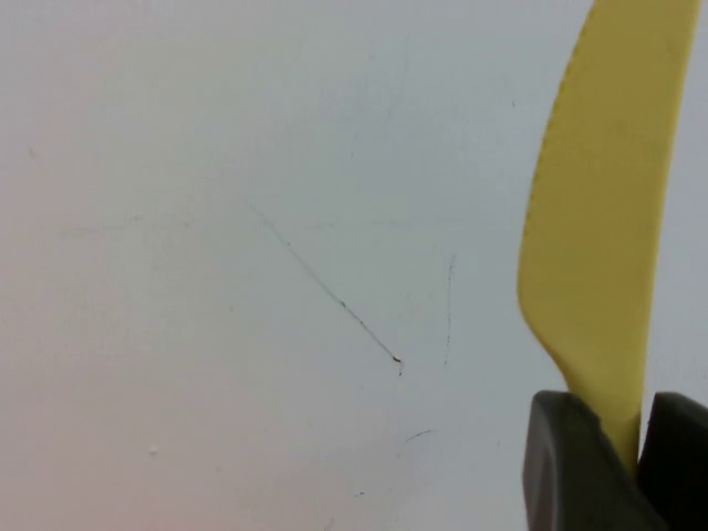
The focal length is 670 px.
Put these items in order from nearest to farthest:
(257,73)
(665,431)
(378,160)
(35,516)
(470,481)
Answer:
(665,431)
(35,516)
(257,73)
(378,160)
(470,481)

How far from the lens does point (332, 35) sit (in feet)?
0.976

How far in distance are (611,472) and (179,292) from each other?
0.699 feet

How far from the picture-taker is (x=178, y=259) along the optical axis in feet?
0.883

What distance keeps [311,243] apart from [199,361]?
0.236 feet

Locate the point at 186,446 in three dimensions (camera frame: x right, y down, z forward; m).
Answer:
(-0.067, 0.070, 0.276)

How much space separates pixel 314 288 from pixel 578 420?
0.216m

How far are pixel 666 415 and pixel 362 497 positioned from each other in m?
0.258

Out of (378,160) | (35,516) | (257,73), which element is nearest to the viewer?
(35,516)

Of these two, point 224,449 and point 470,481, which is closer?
point 224,449

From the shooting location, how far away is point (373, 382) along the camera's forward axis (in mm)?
335

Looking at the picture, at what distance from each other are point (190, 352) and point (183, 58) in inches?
4.62

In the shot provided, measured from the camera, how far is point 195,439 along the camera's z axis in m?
0.278

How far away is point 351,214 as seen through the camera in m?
0.313

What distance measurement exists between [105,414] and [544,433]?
0.198 meters

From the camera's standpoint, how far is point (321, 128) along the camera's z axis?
0.300 metres

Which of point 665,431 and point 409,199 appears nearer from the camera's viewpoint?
point 665,431

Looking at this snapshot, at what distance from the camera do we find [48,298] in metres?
0.241

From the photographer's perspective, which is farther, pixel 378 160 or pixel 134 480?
pixel 378 160

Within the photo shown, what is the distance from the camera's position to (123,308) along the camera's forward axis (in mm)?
257

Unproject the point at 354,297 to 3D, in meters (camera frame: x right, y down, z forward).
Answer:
(0.002, 0.010, 0.321)

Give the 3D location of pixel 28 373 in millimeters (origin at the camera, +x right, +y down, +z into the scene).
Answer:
(-113, 34, 237)

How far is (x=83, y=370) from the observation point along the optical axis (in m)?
0.248
